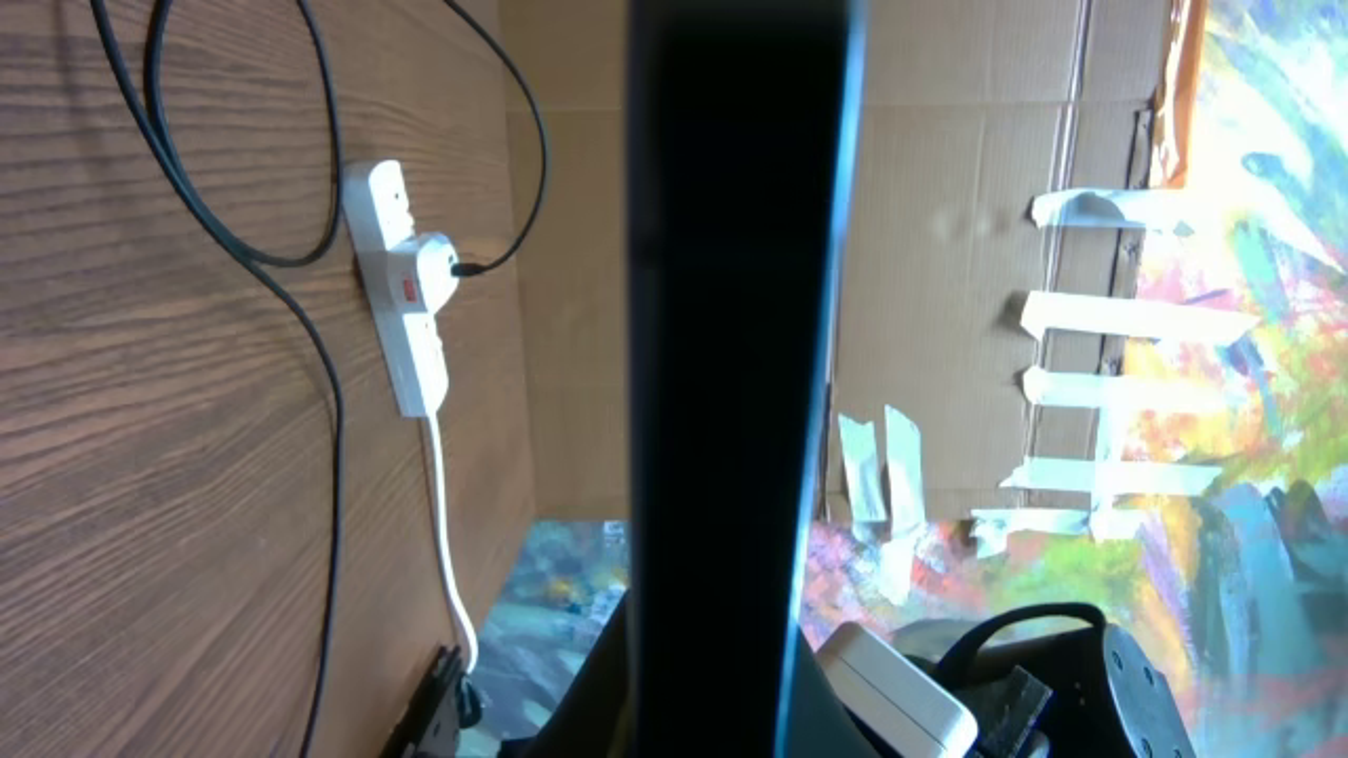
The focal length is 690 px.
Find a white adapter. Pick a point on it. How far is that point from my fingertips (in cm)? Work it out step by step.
Where the fingertips would meet: at (669, 622), depth ~ 9.5 cm
White adapter: at (405, 260), depth ~ 48.9 cm
Forward = object depth - fingertip depth = 48.9 - 9.5 = 39.4 cm
Right of the fingertips ~ -19.3 cm
Down from the fingertips ~ -12.0 cm
Distance = sqrt(forward**2 + right**2 + down**2) = sqrt(39.4**2 + (-19.3)**2 + (-12.0)**2) = 45.5 cm
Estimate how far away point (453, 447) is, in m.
0.690
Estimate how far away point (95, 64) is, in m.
0.281
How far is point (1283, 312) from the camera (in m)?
0.966
